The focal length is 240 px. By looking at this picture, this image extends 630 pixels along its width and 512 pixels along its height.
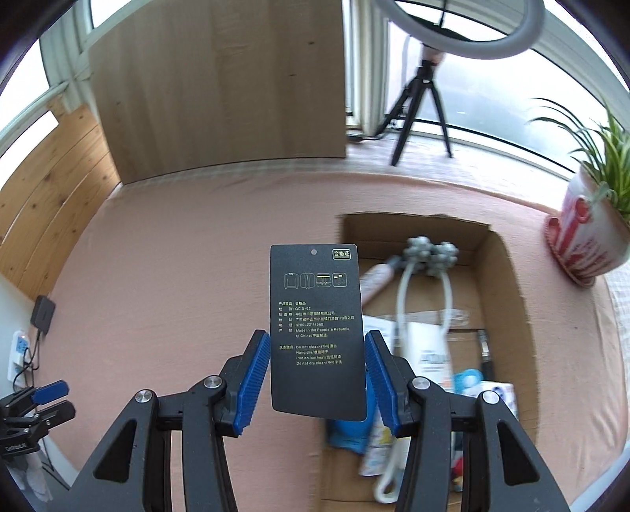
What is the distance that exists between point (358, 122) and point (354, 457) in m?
0.546

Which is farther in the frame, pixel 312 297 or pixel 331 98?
pixel 331 98

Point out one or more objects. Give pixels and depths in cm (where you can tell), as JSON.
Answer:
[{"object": "black clothing tag", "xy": [315, 315], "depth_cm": 12.4}, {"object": "power strip", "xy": [17, 351]}, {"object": "potted plant", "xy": [582, 235]}, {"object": "open cardboard box", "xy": [508, 276], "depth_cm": 17.9}, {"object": "grey massage roller", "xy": [442, 256], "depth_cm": 20.9}]

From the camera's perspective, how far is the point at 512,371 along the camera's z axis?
0.490ft

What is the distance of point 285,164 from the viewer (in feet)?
1.257

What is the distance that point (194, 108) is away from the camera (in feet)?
1.051

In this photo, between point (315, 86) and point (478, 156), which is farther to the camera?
point (478, 156)

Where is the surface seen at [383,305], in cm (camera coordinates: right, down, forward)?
(6.6, 3.0, 22.9)

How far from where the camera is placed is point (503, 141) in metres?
0.404

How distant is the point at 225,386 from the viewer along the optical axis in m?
0.074

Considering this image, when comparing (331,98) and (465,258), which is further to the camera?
(331,98)

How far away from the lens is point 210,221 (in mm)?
320

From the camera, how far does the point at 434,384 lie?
0.073 m

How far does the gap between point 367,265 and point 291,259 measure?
14.0cm

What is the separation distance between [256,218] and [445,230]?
0.767 feet

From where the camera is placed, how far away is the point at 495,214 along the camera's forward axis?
11.57 inches

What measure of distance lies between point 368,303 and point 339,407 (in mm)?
133

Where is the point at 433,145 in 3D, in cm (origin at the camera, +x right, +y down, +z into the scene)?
(24.4, -26.5, 40.9)
